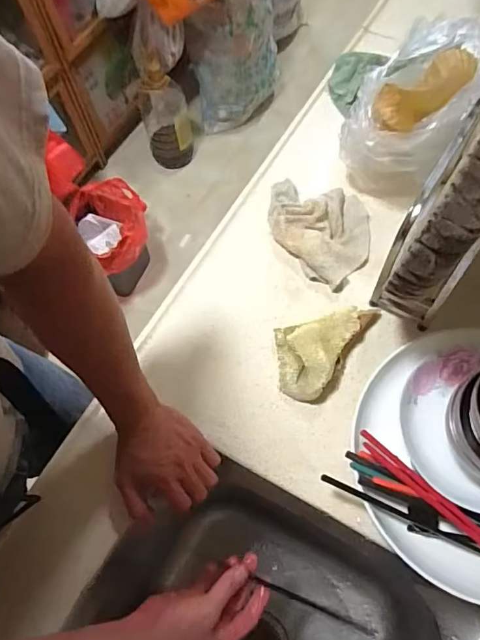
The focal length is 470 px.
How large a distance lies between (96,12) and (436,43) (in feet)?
4.210

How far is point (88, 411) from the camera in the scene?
1.904ft

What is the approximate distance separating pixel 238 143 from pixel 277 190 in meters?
1.185

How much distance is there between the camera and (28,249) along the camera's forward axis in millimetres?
327

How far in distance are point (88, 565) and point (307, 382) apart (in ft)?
1.053

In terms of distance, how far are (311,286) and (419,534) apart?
1.093ft

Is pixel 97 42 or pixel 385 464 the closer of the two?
pixel 385 464

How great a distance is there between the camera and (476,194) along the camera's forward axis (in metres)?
0.313

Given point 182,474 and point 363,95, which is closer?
point 182,474

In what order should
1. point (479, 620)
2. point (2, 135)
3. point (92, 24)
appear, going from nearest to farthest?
1. point (2, 135)
2. point (479, 620)
3. point (92, 24)

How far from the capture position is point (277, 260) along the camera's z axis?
2.171 ft

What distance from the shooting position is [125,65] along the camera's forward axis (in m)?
1.723

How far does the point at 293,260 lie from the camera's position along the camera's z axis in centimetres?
65.9

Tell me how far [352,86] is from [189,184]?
1.079 meters

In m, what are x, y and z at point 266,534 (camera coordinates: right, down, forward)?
(0.043, 0.329, 0.666)

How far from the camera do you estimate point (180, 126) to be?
5.678 ft

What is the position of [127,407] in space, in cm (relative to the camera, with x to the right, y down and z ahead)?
(-11.9, 10.1, 50.2)

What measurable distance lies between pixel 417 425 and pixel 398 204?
33.7 cm

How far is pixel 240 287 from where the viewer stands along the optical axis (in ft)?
2.108

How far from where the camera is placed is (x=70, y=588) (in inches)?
18.86

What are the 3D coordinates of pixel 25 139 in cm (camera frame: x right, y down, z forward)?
(-13.6, -11.1, 31.7)

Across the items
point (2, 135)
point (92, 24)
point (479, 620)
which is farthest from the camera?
point (92, 24)

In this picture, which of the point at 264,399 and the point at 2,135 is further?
the point at 264,399
